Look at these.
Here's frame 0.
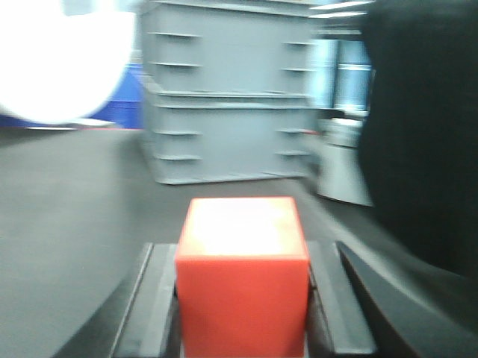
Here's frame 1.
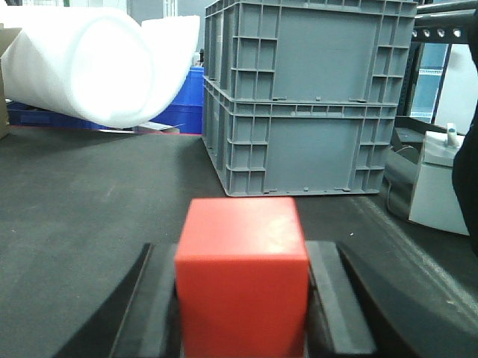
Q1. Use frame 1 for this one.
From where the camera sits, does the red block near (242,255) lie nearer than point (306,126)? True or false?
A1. True.

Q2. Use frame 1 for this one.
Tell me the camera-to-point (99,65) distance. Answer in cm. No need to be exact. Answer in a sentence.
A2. Seen from the camera, point (99,65) lies at a depth of 112cm.

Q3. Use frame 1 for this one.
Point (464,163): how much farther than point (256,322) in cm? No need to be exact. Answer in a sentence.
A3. Relative to the camera, point (464,163) is deeper than point (256,322) by 58cm.

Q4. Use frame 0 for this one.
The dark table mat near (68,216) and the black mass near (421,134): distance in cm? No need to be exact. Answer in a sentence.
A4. The direct distance between the dark table mat near (68,216) and the black mass near (421,134) works out to 66cm.

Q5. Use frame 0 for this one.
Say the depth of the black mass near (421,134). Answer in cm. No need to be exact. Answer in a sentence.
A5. Measured from the camera, the black mass near (421,134) is 58cm away.

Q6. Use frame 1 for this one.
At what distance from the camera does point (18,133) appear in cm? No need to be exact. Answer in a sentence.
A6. The camera sees point (18,133) at a depth of 126cm.

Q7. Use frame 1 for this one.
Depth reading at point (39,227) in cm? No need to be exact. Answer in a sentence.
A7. Point (39,227) lies at roughly 68cm from the camera.

